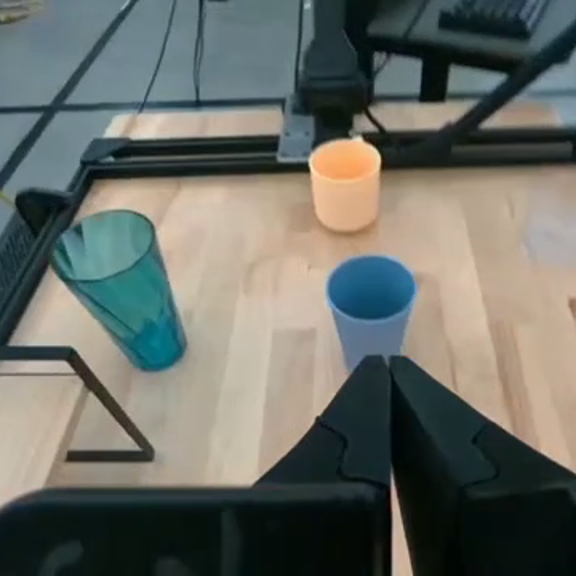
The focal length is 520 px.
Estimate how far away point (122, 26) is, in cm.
330.3
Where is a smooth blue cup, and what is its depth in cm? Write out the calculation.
Pixel: (106, 256)
Edge pixels: (80, 221), (186, 345)
Span in pixels = √((186 - 80)² + (345 - 221)²) = 163 px
Physical span ≈ 16.4 cm
Distance = focal length × physical span / span in pixels = 520 × 16.4 / 163 = 52.3 cm
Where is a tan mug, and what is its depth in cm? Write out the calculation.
Pixel: (344, 162)
Edge pixels: (344, 140), (344, 231)
Span in pixels = 231 - 140 = 91 px
Physical span ≈ 11.4 cm
Distance = focal length × physical span / span in pixels = 520 × 11.4 / 91 = 65.1 cm
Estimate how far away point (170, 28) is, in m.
3.237
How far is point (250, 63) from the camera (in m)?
2.854
